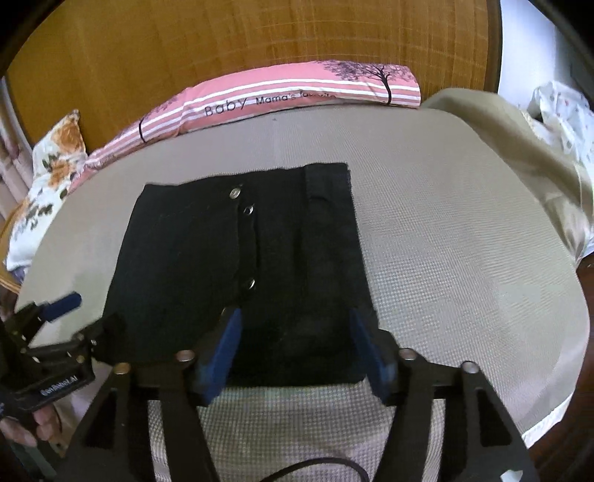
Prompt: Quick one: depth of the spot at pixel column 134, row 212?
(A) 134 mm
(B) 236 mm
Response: B

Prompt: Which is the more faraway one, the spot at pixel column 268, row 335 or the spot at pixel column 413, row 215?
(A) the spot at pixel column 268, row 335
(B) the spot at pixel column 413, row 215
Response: B

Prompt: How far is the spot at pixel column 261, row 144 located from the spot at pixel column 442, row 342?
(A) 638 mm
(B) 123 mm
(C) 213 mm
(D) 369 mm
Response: D

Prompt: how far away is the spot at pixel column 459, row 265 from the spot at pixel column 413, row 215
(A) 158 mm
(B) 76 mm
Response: B

